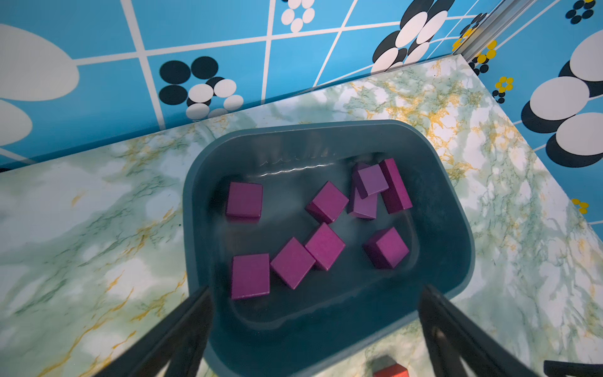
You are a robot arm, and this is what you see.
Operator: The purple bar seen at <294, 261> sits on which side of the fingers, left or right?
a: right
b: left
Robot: b
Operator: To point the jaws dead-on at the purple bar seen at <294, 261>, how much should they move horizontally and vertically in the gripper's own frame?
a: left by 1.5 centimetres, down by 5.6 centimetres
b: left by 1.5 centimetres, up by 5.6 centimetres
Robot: a
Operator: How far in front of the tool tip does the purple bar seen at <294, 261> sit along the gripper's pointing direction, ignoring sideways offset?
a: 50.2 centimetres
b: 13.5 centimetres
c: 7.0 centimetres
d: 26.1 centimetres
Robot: c
